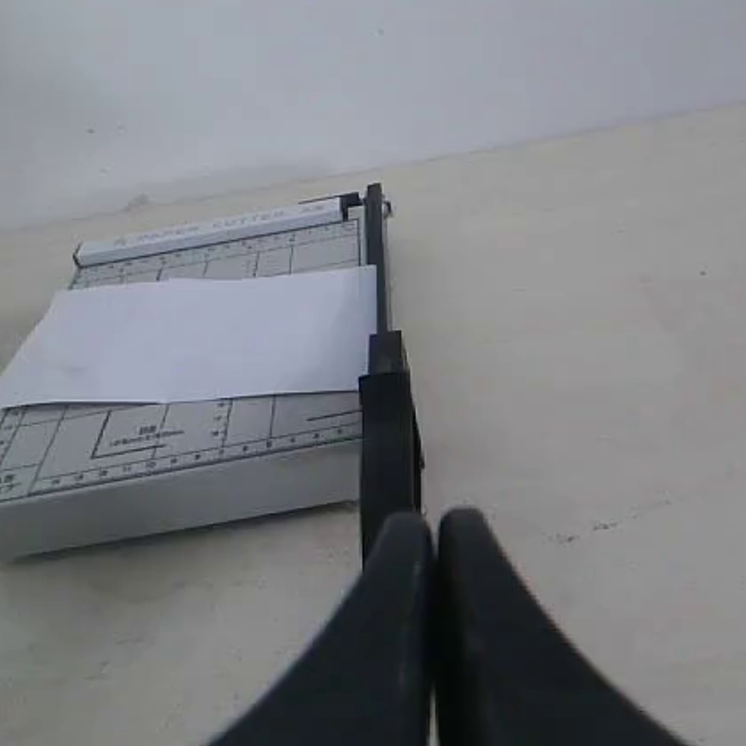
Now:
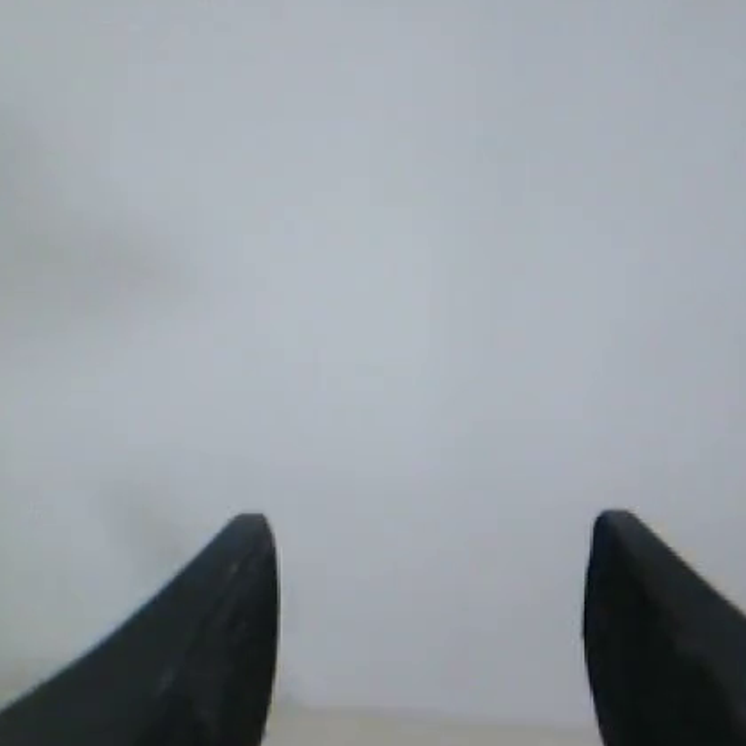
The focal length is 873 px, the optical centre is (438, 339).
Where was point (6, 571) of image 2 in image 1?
[22, 113]
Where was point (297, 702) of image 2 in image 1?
[325, 176]
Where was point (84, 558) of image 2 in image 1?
[84, 81]
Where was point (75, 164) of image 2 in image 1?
out of view
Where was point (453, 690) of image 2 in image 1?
[460, 125]
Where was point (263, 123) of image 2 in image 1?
out of view
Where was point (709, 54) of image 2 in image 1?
out of view
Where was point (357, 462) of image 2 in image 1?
out of view
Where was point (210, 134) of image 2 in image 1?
out of view
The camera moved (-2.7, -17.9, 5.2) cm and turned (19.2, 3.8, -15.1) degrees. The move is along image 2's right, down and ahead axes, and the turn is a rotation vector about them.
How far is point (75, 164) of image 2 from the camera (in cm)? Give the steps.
Match in image 1: out of view, so can't triangulate
Depth by eye ≈ 49.5 cm
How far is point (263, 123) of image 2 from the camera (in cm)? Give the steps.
Match in image 1: out of view, so can't triangulate
Depth by eye ≈ 48.7 cm
